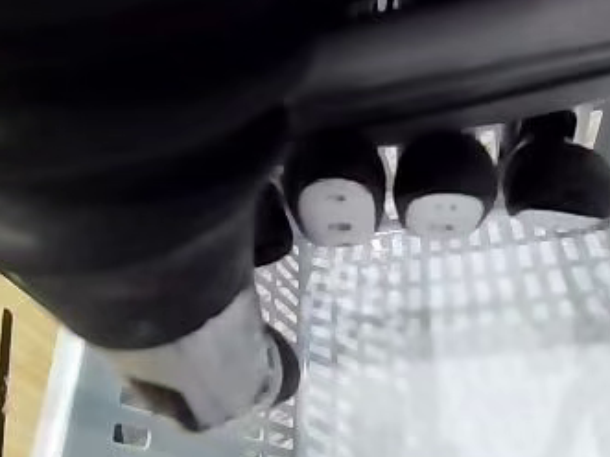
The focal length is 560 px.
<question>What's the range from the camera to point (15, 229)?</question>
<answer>6.2 centimeters</answer>
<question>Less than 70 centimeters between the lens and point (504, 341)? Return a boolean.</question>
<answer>True</answer>
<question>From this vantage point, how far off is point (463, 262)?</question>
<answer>37.7 centimeters</answer>
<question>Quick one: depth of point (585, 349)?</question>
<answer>32.4 centimeters</answer>
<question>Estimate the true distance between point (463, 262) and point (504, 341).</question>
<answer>6.1 centimeters</answer>
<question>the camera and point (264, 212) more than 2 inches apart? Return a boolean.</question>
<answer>True</answer>
